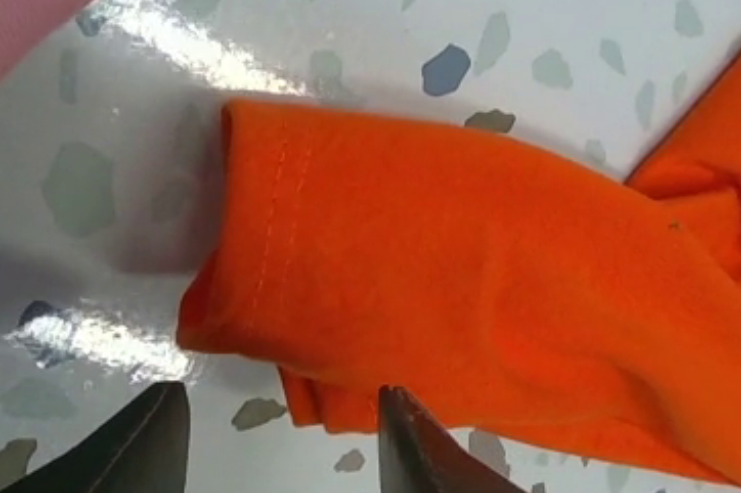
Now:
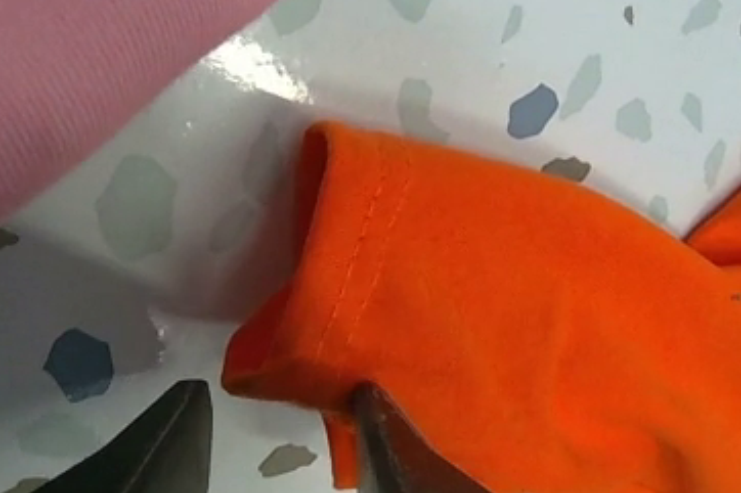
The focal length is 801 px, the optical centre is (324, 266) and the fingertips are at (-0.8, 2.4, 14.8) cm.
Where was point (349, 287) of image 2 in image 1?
[271, 247]
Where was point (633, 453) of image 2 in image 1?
[595, 385]
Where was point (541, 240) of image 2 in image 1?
[462, 191]
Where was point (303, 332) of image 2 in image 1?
[235, 290]
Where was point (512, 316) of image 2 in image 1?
[441, 262]
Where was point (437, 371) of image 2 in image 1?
[369, 317]
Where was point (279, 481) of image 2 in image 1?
[254, 434]
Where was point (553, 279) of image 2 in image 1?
[480, 225]
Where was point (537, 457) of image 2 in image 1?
[487, 391]
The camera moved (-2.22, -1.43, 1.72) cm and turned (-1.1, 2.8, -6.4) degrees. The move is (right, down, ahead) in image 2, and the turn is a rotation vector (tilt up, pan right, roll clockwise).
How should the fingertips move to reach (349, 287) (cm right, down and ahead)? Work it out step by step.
In image 1: (271, 247)
Lens distortion: small
With the camera's turn undone = (271, 247) rotated by (1.1, -2.8, 6.4) degrees = (235, 224)
Parallax in x = 235 − 349 = -114 px
Pixels from centre = 235 − 324 = -89 px
Depth = (focal length × move right − pixels from centre × move ahead) / parallax = (801 × (-2.22) − (-89) × 1.72) / (-114) = (-1778.22 − (-153.08)) / (-114) = -1625.14 / (-114) = 14.3 cm
Right of the camera = (x − centre x) × depth / focal length = (349 − 324) × 14.3 / 801 = 0.4 cm
Down from the camera = (y − centre y) × depth / focal length = (287 − 266) × 14.3 / 801 = 0.4 cm
Offset = (right, down, depth) − fingertips = (0.4, 0.4, 14.3) − (-0.8, 2.4, 14.8) = (1.2, -2.0, -0.5) cm
Between the fingers? maybe
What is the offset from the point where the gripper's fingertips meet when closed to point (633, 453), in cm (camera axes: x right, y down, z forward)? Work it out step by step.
In image 1: (595, 385)
Lens distortion: small
With the camera's turn undone = (595, 385) rotated by (1.1, -2.8, 6.4) degrees = (538, 394)
Parallax in x = 538 − 633 = -95 px
Pixels from centre = 538 − 324 = 214 px
Depth = (focal length × move right − pixels from centre × move ahead) / parallax = (801 × (-2.22) − 214 × 1.72) / (-95) = (-1778.22 − 368.08) / (-95) = -2146.3 / (-95) = 22.6 cm
Right of the camera = (x − centre x) × depth / focal length = (633 − 324) × 22.6 / 801 = 8.7 cm
Down from the camera = (y − centre y) × depth / focal length = (453 − 266) × 22.6 / 801 = 5.3 cm
Offset = (right, down, depth) − fingertips = (8.7, 5.3, 22.6) − (-0.8, 2.4, 14.8) = (9.5, 2.9, 7.8) cm
Between the fingers? no
